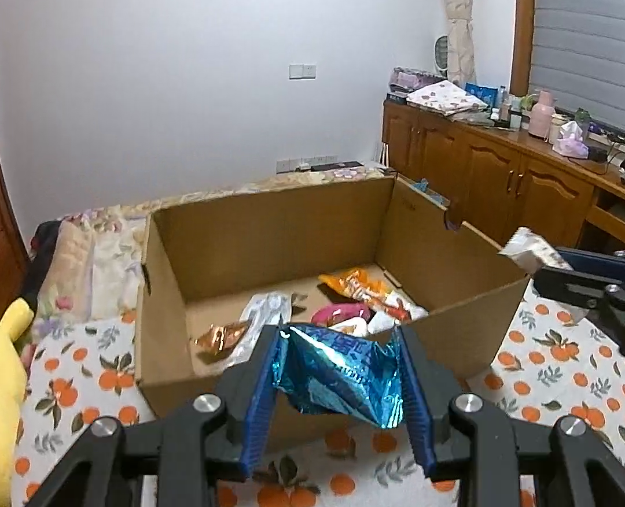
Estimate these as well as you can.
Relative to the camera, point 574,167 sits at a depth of 108.7cm.
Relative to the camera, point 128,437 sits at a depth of 6.7cm.
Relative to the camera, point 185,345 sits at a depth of 33.9cm.
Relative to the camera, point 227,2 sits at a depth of 156.7cm.
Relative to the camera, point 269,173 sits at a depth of 222.6cm.
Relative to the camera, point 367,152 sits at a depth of 240.4cm.
